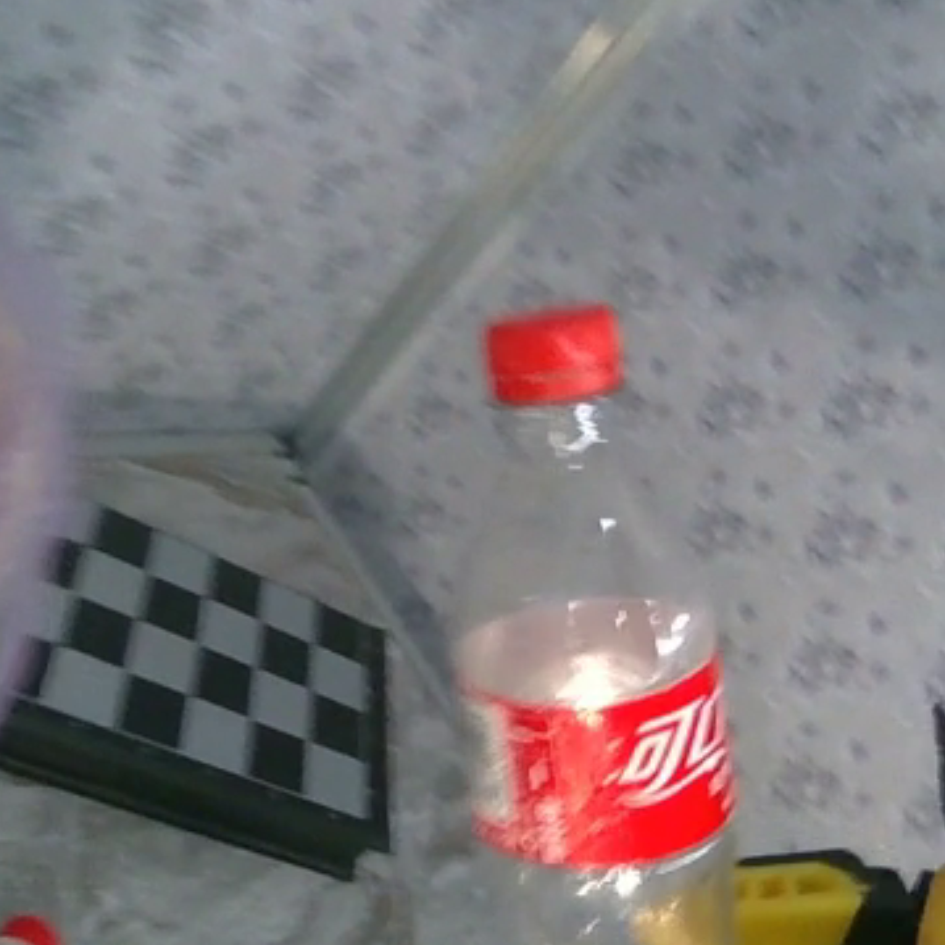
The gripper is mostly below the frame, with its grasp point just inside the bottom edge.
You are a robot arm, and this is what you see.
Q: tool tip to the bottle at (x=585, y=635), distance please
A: 14.5cm
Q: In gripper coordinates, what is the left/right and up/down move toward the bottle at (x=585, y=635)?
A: right: 3.4cm, then down: 4.8cm
